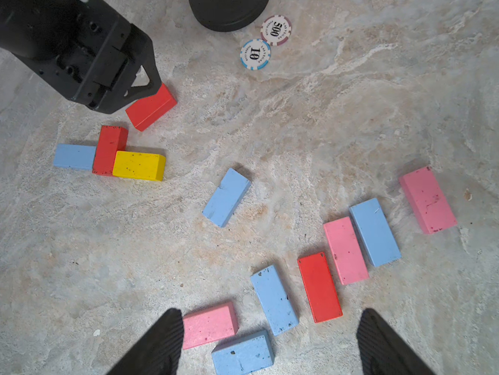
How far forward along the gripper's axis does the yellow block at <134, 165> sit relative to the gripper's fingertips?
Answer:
~22.2 cm
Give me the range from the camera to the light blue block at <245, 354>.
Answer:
~26.0 cm
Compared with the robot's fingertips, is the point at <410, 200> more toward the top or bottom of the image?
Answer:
Top
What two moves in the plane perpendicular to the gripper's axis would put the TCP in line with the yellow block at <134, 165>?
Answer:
Left by 16.8 cm, down by 4.4 cm
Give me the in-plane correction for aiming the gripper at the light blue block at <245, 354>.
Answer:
Left by 2.5 cm, down by 18.3 cm
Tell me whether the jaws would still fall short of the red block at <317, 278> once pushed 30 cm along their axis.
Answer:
No
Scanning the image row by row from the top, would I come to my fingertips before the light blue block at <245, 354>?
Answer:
Yes
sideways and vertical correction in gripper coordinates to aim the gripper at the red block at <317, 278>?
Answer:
Right by 4.9 cm, down by 11.9 cm
